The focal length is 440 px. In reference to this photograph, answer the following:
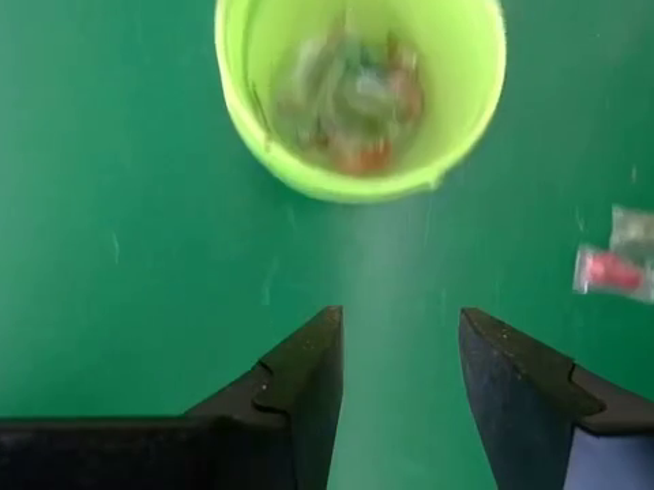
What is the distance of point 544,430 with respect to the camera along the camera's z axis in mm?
64

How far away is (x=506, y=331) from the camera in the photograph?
3.48 inches

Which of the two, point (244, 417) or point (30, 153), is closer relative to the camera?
point (244, 417)

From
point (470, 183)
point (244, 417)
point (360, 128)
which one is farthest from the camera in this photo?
point (470, 183)

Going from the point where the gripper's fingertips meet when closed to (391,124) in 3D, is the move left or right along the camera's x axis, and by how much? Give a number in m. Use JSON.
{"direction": "right", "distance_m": 0.027}

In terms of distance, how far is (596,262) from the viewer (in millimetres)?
354

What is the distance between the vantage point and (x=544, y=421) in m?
0.064

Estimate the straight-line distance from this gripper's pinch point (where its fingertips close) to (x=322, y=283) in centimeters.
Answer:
23.2

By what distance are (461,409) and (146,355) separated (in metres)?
0.247

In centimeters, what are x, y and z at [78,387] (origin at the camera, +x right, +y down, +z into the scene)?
(-17.7, 10.2, 32.7)

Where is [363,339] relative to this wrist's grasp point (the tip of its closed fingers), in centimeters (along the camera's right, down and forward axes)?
(1.0, 5.4, 23.5)

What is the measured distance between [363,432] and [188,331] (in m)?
0.156

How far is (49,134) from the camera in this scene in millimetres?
320

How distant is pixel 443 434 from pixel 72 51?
39.8 centimetres

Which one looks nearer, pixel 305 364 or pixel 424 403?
pixel 305 364

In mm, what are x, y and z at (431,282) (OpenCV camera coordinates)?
(84, 30, 346)

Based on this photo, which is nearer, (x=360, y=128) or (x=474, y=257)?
(x=360, y=128)

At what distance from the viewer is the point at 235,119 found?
23.8 cm

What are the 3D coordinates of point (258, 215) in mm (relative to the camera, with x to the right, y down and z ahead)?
(-50, -22, 333)

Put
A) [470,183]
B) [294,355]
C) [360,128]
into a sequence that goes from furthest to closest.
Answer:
[470,183]
[360,128]
[294,355]

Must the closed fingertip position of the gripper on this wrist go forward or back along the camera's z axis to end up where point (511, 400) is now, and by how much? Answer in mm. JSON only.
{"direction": "back", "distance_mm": 33}

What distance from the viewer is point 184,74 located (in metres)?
0.326

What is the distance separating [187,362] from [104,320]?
6.5 cm

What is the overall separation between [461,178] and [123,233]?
0.256 m

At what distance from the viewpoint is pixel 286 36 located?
0.926 feet

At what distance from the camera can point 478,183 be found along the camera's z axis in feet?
1.136

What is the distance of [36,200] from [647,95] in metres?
0.488
